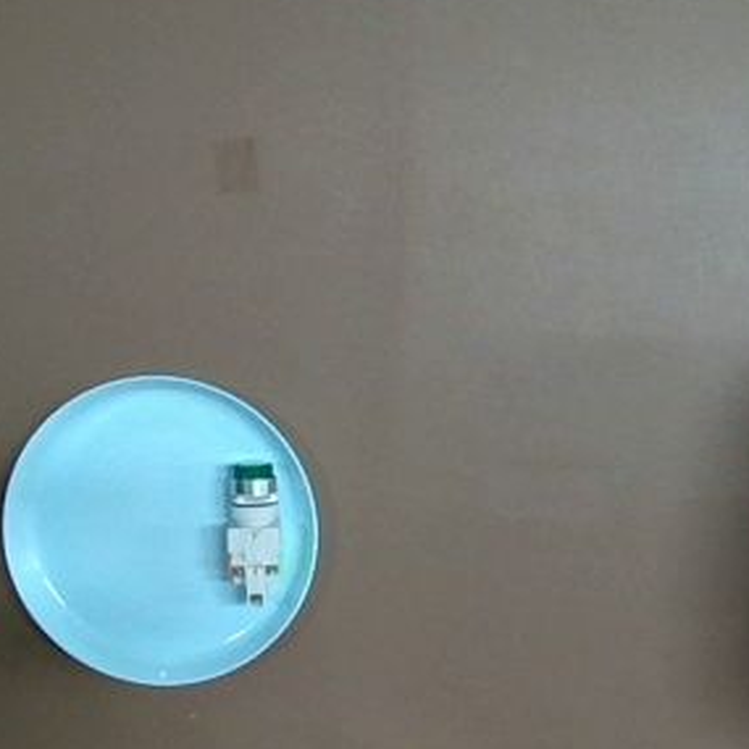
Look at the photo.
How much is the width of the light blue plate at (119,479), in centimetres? 18.5
